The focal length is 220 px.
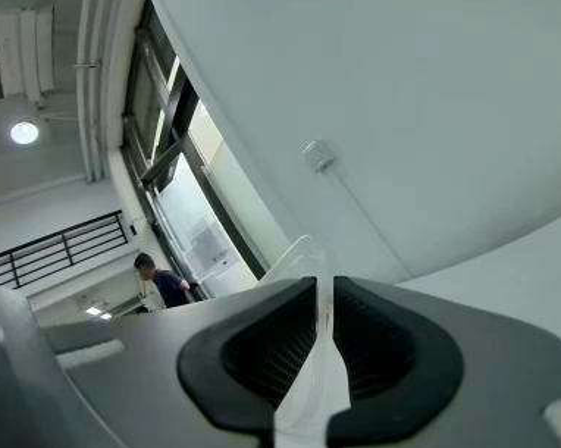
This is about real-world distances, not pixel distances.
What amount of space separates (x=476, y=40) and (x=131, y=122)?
479.7 centimetres

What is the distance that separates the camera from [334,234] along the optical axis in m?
0.84

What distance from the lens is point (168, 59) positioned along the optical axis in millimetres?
2149

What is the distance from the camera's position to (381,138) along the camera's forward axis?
1.870 feet

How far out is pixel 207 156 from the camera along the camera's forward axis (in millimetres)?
2016

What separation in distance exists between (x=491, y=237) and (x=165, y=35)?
356.6cm

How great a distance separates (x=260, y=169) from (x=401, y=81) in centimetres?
68.7

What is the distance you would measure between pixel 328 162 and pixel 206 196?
1.56 meters

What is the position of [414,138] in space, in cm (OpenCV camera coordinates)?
(36.8, -22.5, 50.2)

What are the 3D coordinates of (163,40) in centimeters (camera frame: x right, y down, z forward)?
(-163.4, -220.7, 212.3)

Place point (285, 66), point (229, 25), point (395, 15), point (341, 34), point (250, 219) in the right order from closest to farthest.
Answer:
point (395, 15) < point (341, 34) < point (285, 66) < point (229, 25) < point (250, 219)

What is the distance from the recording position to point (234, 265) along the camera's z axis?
233.9 cm

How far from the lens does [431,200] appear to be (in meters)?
0.54

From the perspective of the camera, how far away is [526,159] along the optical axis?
32.1cm

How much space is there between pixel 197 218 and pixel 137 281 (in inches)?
130.34

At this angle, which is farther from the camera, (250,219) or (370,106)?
(250,219)

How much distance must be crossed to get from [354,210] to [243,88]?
2.345ft

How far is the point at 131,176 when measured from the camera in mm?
4211

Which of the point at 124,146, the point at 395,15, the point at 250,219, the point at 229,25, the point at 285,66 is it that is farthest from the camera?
the point at 124,146

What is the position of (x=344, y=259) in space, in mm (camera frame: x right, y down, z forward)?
(247, 145, 862)

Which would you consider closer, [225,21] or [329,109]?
[329,109]

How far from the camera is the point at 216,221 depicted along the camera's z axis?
2.31 metres
